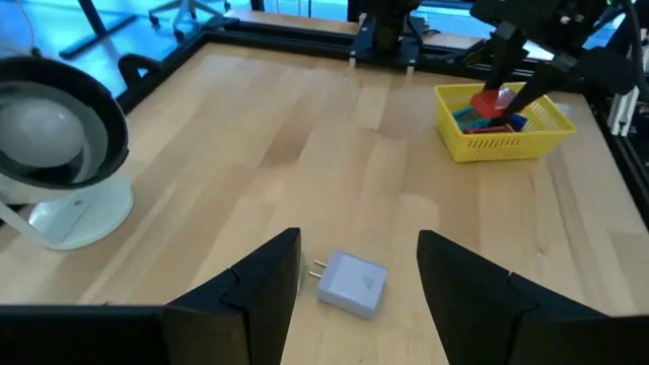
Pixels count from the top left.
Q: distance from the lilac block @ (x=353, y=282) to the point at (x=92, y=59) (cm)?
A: approx. 285.3 centimetres
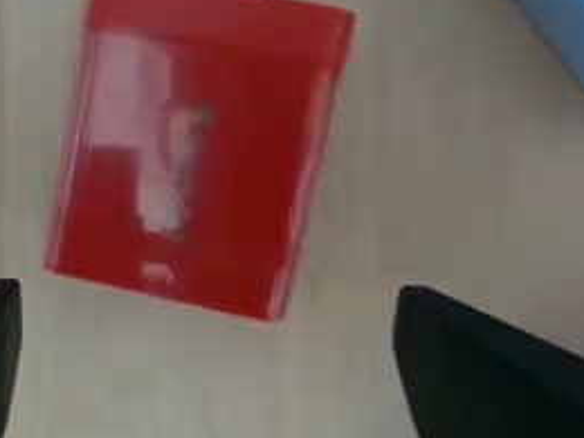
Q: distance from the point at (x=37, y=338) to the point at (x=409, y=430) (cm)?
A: approx. 8.1 centimetres
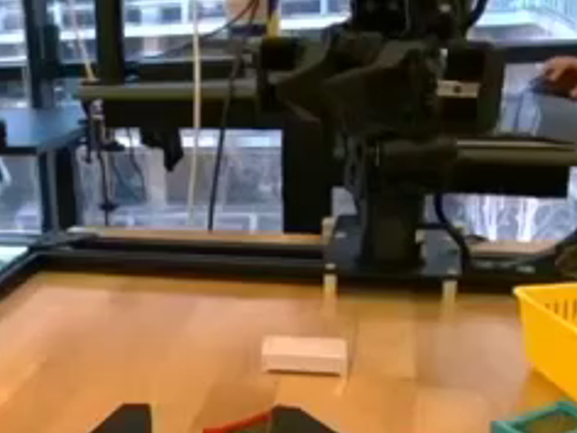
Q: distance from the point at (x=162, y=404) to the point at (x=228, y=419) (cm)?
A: approx. 5.0 centimetres
